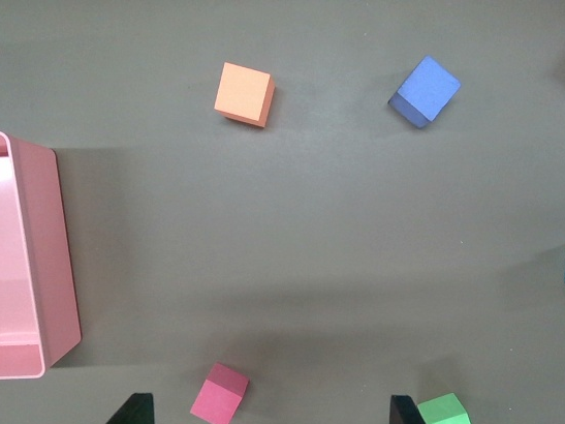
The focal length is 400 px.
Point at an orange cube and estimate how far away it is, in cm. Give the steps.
Pixel: (246, 90)
Opposite edges: (237, 120), (251, 69)
Size in the image = √((251 - 237)² + (120 - 69)²) = 53 px
Actual size ≈ 6.4 cm
Distance from the camera = focal length × actual size / size in the image = 400 × 6.4 / 53 = 48.3 cm
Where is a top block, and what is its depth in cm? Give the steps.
Pixel: (427, 90)
Opposite edges: (407, 78), (442, 107)
Size in the image = √((442 - 407)² + (107 - 78)²) = 45 px
Actual size ≈ 5.8 cm
Distance from the camera = focal length × actual size / size in the image = 400 × 5.8 / 45 = 51.6 cm
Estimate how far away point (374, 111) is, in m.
0.560
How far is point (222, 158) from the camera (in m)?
0.576
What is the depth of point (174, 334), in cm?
62.0
